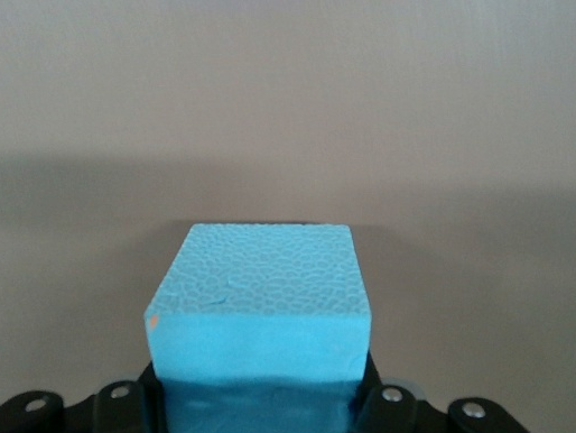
(1) So how far away from us is the spot at (112, 98) in this picture? Report lengths in centimetres.
Solution: 16.7 centimetres
(2) what's the real distance the spot at (333, 227) to the spot at (444, 40)
Report lengths in centimetres.
Solution: 8.0 centimetres
(3) How much distance separates the camera from the spot at (114, 104)? Report lengths in centimetres.
Solution: 16.8 centimetres
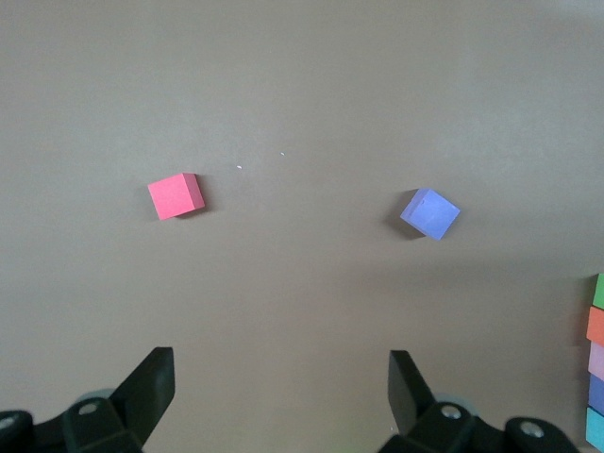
(4) So how far away from us is the spot at (125, 139) in this picture? Report lengths in centimetres.
Solution: 61.7 centimetres
(5) what's the real distance the spot at (198, 271) to the spot at (304, 160)
Report lengths in centimetres.
Solution: 26.8 centimetres
(6) How much distance separates the camera from the spot at (98, 425)? Report lengths in centimetres.
Solution: 9.8 centimetres
